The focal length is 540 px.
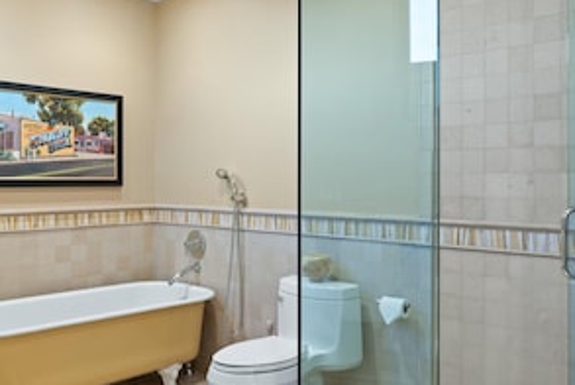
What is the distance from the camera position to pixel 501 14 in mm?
2382

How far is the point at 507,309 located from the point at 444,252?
382 millimetres

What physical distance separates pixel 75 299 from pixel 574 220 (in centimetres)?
299

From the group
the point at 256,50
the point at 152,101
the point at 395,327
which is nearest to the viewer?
the point at 395,327

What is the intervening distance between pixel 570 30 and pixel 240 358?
6.59 ft

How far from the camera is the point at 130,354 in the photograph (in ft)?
10.4

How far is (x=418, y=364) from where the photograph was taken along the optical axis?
6.16 ft

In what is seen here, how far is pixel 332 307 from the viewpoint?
2105 millimetres

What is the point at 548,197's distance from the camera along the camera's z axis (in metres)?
2.26

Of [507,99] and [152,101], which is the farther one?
[152,101]

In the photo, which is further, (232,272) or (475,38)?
(232,272)

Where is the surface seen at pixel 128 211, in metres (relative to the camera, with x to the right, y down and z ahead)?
(-1.17, 0.13, 4.08)

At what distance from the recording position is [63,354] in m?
2.91

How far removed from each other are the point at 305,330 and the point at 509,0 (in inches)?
67.0

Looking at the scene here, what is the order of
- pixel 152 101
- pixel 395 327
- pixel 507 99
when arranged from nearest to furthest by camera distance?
pixel 395 327
pixel 507 99
pixel 152 101

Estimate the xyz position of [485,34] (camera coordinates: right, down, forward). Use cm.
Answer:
(92, -74, 244)

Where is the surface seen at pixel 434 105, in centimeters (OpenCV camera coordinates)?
(48, -28, 171)

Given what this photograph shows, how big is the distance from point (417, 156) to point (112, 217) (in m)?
2.74

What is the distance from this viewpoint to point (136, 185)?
13.6 ft

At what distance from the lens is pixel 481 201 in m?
2.46

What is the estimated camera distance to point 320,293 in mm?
2141

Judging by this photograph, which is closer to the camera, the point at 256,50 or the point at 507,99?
the point at 507,99

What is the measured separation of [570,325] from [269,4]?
2497mm
